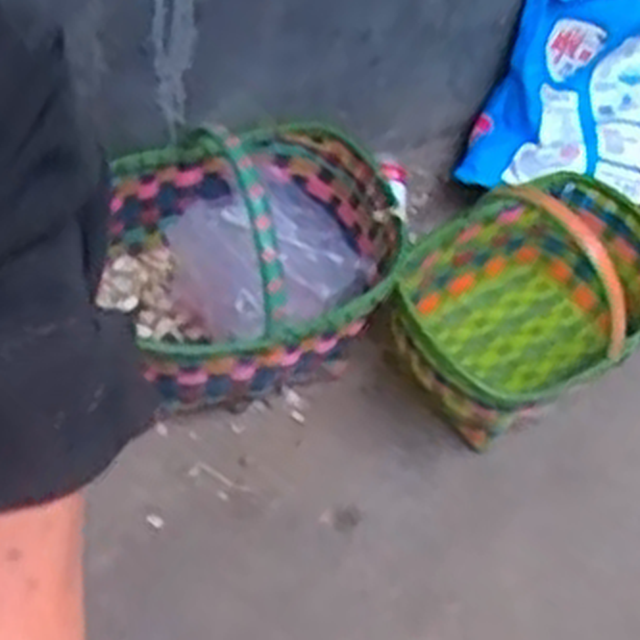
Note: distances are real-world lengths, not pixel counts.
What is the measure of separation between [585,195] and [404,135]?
253 mm

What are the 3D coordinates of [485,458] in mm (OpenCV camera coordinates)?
(201, 168, 1518)

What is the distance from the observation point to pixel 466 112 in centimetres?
167.1

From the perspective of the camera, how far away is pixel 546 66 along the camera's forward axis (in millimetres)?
1604

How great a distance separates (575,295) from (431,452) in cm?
28.1

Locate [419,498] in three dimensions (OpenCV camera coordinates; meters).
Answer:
(0.117, 0.210, 1.461)

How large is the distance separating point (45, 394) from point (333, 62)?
1.161m

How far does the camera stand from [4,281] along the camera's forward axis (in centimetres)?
36.7

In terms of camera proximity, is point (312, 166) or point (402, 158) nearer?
point (312, 166)

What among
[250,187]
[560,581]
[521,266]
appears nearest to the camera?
[250,187]

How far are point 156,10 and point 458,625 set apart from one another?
29.36 inches

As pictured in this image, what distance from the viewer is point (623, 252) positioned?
1.514 m

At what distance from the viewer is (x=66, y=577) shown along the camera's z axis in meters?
0.399

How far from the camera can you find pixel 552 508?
1.477m

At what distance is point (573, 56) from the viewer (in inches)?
62.21

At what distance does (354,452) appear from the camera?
148.3 centimetres

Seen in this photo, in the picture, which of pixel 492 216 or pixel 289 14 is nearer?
pixel 289 14

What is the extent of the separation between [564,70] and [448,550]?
0.646 m

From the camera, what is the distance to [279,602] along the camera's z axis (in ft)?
4.429

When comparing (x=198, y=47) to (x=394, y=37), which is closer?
(x=198, y=47)

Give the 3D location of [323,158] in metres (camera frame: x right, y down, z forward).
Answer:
(0.005, -0.195, 1.460)

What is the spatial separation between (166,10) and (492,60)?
55.3 cm

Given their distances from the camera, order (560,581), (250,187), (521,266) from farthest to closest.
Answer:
(521,266), (560,581), (250,187)
